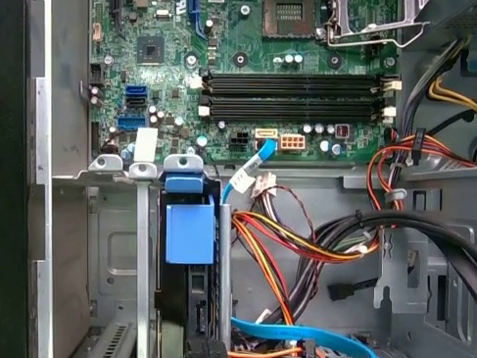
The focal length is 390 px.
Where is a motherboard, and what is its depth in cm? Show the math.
Pixel: (215, 57)
Opposite edges: (90, 65), (396, 65)
Apparent span = 396 − 90 = 306 px
True span ≈ 24.2 cm
Distance from the camera = focal length × true span / apparent span = 390 × 24.2 / 306 = 30.8 cm
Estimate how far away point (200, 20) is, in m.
0.308
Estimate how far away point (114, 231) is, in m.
0.329
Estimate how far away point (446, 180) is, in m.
0.246
